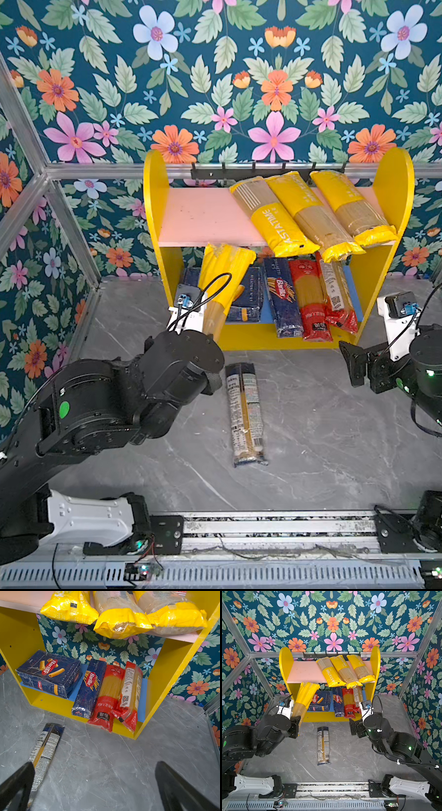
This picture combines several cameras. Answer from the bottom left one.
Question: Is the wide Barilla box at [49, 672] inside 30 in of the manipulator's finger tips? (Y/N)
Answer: Y.

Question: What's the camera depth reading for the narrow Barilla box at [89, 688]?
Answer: 16.6 in.

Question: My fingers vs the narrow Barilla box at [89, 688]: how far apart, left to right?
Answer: Left 0.5 in.

